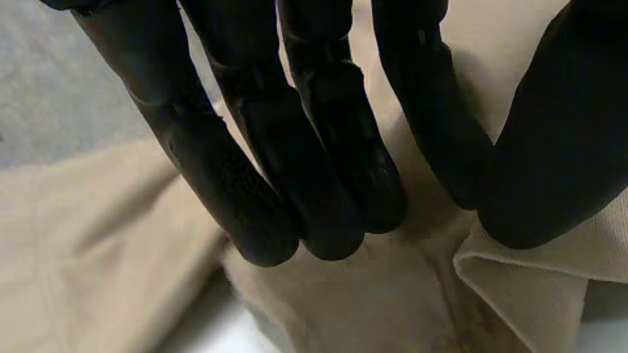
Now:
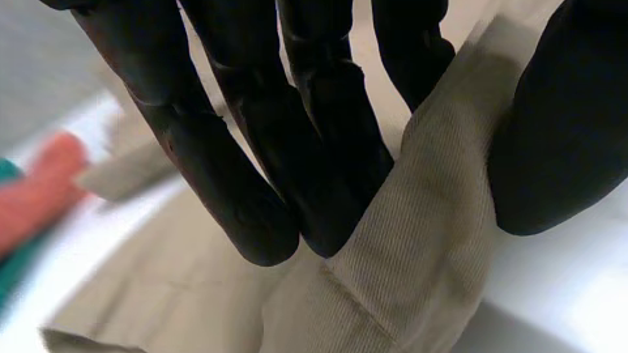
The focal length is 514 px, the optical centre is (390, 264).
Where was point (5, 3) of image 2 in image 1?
[60, 63]
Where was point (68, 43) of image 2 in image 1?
[119, 98]
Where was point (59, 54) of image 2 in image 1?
[110, 109]
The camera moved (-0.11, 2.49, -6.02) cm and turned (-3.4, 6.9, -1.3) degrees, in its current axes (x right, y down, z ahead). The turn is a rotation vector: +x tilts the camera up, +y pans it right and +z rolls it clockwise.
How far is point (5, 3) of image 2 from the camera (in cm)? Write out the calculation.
In image 1: (60, 63)
Lens distortion: small
With the camera's turn undone = (60, 63) rotated by (3.4, -6.9, 1.3) degrees = (-41, -3)
Parallax in x = -41 - 5 = -46 px
Pixels from centre = -41 - 390 = -431 px
Depth = (focal length · move right - pixels from centre · move ahead) / parallax = (514 · (-0.11) - (-431) · (-6.02)) / (-46) = (-56.54 - 2594.62) / (-46) = -2651.16 / (-46) = 57.6 cm
